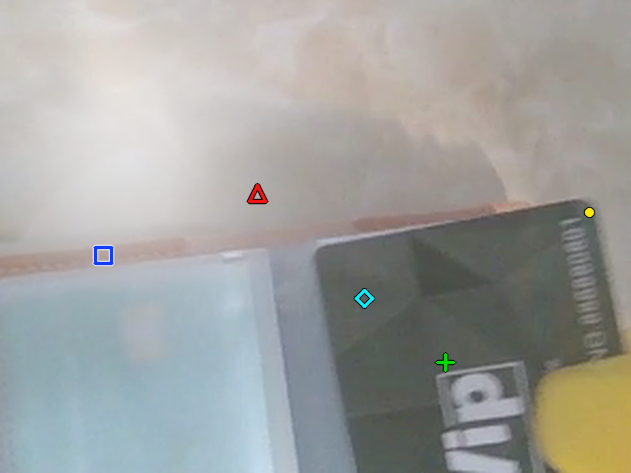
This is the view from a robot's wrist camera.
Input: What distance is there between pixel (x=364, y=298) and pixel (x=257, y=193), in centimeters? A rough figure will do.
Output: 5
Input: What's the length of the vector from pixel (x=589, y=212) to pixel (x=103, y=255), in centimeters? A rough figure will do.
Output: 10
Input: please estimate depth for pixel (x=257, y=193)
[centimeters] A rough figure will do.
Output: 20
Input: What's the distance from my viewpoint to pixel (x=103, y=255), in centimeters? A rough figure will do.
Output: 18
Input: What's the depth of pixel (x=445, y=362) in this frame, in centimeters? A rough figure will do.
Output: 16
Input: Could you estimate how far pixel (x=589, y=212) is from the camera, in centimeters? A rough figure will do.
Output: 16
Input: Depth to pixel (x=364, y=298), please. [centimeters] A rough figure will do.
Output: 16
